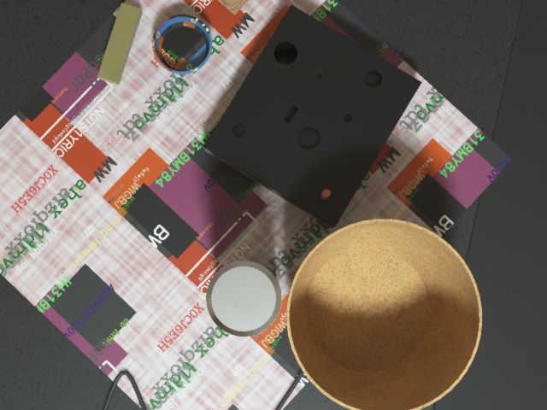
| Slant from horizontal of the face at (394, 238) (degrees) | 76 |
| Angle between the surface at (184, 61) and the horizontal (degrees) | 0 |
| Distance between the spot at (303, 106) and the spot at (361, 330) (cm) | 19 |
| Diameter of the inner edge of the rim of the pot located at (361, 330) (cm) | 14 |
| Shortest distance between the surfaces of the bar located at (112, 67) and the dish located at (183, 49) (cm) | 2 |
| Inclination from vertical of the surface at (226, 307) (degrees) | 90 |
